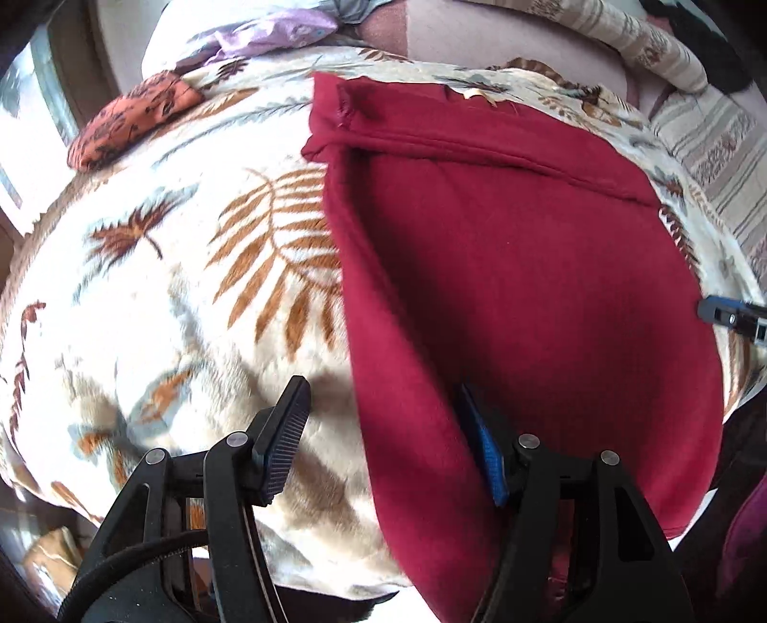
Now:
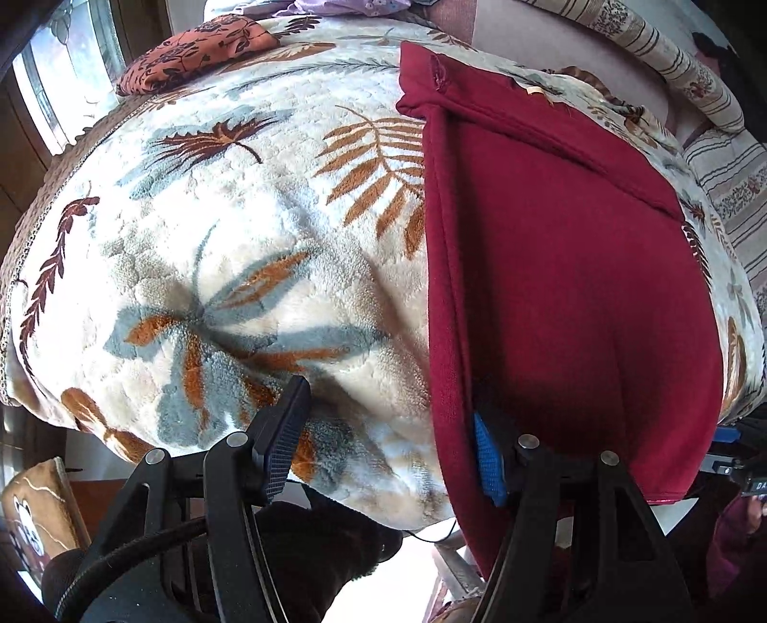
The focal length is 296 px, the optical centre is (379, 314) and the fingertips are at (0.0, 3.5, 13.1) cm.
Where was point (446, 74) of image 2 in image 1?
[349, 104]
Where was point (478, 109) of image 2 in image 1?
[391, 136]
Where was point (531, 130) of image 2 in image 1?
[459, 145]
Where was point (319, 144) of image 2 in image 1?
[214, 225]
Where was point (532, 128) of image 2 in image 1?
[460, 143]
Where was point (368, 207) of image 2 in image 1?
[250, 302]
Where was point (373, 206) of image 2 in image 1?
[254, 301]
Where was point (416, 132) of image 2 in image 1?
[319, 182]
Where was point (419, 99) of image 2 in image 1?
[322, 142]
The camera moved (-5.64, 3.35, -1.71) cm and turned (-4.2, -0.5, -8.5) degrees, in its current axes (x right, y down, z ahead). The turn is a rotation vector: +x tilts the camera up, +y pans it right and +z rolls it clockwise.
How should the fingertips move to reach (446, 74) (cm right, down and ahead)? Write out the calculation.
In image 1: (349, 104)
Lens distortion: too large to triangulate
Depth ≈ 19.6 cm
Right of the camera ≈ 6.0 cm
Down from the camera ≈ -21.6 cm
From the fingertips = (right, down, depth) - fingertips = (6.0, -21.6, 19.6) - (0.0, 3.5, 13.1) = (6.0, -25.1, 6.5) cm
Between the fingers? no
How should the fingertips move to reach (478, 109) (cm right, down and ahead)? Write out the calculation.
In image 1: (391, 136)
Lens distortion: too large to triangulate
Depth ≈ 20.5 cm
Right of the camera ≈ 8.7 cm
Down from the camera ≈ -18.1 cm
From the fingertips = (right, down, depth) - fingertips = (8.7, -18.1, 20.5) - (0.0, 3.5, 13.1) = (8.7, -21.6, 7.4) cm
Between the fingers? no
